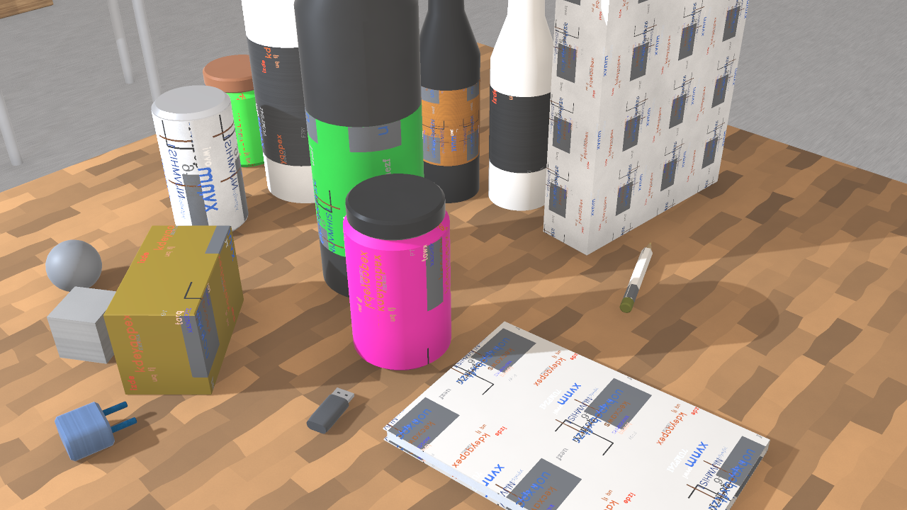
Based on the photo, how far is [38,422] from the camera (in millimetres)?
628

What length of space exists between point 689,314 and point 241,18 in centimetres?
283.7

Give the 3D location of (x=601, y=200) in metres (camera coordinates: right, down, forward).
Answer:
(0.125, -0.046, 0.771)

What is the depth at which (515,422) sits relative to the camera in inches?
23.97

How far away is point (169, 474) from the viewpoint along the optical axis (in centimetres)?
58.8

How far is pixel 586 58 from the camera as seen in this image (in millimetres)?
704

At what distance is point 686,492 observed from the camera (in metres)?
0.558

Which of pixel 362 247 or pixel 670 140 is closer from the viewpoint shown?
pixel 362 247

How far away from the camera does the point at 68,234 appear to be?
82.8cm

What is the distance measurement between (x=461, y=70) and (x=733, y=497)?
1.382 feet

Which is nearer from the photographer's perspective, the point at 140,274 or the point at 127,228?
the point at 140,274

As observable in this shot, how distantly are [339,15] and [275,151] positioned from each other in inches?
10.27

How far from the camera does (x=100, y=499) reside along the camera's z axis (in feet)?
1.876

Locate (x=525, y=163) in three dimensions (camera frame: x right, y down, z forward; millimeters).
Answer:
(65, -83, 827)

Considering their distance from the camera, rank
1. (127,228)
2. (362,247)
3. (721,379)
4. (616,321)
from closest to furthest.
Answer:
(362,247) → (721,379) → (616,321) → (127,228)

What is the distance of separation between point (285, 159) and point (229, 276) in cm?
18.2

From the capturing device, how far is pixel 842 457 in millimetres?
595
